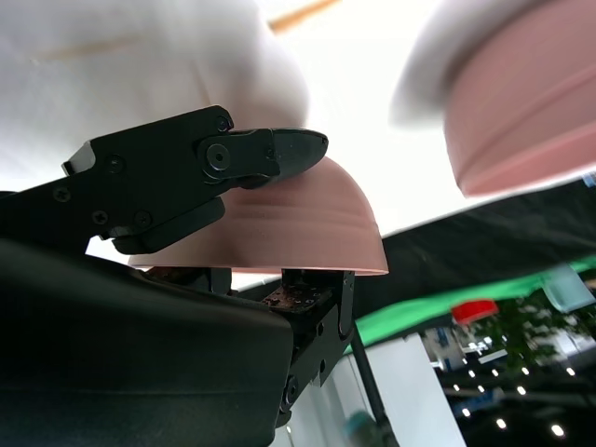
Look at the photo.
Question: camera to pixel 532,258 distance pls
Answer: about 810 millimeters

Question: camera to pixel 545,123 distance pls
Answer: about 156 millimeters

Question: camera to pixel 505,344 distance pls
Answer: about 3405 millimeters

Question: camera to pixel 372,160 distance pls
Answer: about 296 millimeters

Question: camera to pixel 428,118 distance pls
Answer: about 264 millimeters

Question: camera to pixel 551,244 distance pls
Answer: about 822 millimeters

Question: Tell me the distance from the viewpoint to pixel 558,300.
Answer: about 824 millimeters

